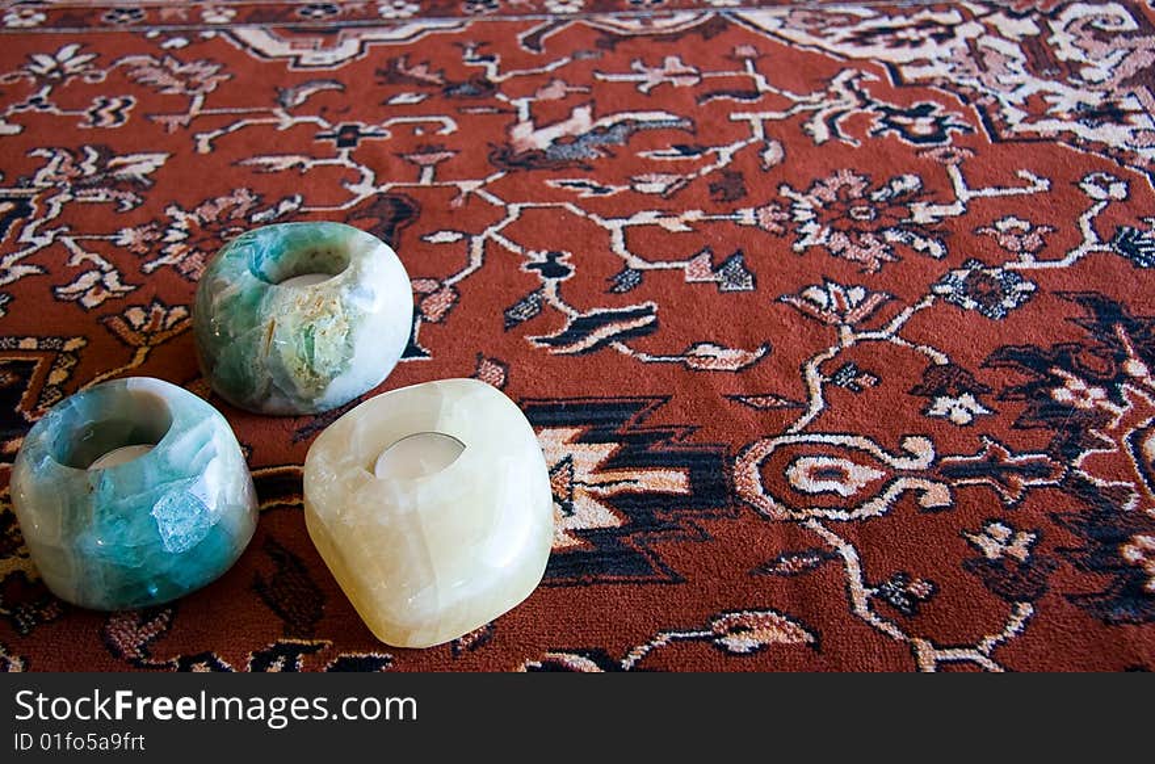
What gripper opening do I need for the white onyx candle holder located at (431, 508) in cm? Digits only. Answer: 9.9
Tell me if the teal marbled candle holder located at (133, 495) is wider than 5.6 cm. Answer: yes
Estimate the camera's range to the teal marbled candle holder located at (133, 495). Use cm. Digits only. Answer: 65.2
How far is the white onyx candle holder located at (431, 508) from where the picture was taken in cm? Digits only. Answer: 64.8
